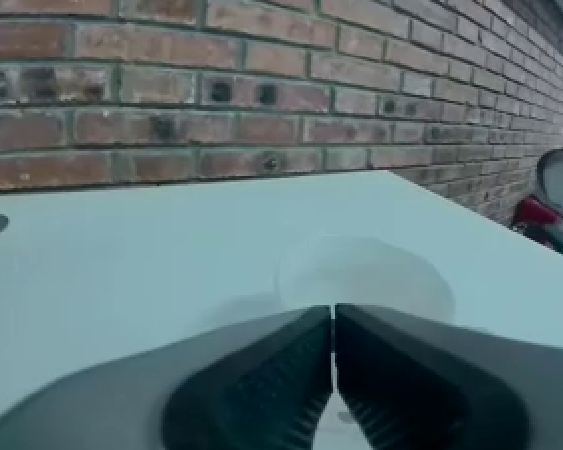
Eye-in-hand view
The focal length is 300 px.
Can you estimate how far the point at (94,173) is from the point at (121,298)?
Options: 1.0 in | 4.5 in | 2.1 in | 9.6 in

9.6 in

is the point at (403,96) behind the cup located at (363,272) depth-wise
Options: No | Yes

Yes

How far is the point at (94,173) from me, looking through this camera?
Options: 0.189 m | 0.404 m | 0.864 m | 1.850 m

0.404 m

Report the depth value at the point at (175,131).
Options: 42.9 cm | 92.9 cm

42.9 cm

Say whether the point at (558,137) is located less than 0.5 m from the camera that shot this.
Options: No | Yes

No

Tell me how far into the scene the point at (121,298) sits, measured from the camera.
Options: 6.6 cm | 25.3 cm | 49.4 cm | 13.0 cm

25.3 cm

